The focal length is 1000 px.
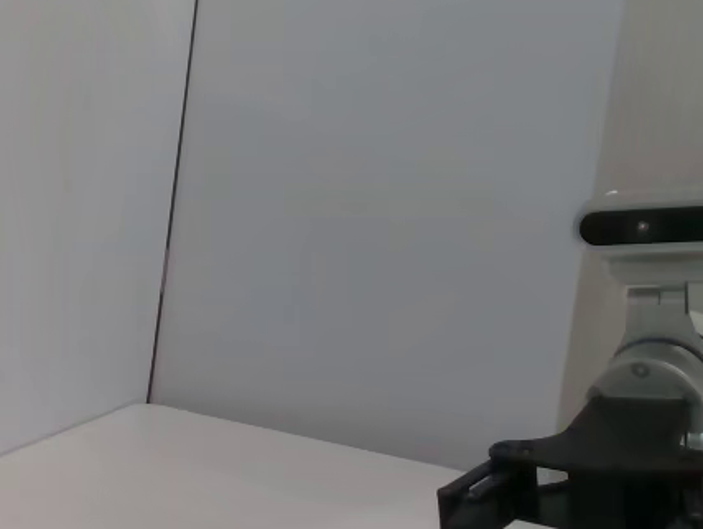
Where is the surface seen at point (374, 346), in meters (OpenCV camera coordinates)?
(0.021, 0.075, 0.919)

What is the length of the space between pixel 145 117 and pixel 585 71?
0.385 metres

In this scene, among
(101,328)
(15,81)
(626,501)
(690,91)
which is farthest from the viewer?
(690,91)

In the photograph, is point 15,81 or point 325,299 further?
point 325,299

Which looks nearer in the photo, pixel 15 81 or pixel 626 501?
pixel 626 501

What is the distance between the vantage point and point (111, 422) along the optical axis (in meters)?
0.885

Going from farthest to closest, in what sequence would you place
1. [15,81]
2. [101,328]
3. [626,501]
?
[101,328] → [15,81] → [626,501]

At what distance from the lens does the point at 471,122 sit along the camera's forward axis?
0.889 metres

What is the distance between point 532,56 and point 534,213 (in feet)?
0.455

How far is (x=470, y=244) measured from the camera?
900mm

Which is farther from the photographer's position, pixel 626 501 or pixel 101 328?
pixel 101 328

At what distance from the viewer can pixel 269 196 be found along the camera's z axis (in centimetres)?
91.8

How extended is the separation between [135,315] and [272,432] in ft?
0.535

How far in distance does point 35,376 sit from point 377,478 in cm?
28.4

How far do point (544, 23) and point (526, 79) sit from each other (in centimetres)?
5.1

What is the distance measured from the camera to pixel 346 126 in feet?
2.960

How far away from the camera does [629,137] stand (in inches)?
71.99

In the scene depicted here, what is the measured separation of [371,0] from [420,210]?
192mm

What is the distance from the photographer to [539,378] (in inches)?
35.85

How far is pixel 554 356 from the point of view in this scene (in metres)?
0.907

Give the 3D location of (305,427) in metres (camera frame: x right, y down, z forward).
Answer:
(-0.042, 0.151, 0.934)

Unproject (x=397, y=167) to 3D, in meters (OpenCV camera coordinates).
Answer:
(0.042, -0.088, 0.899)

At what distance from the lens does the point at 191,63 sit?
0.916m
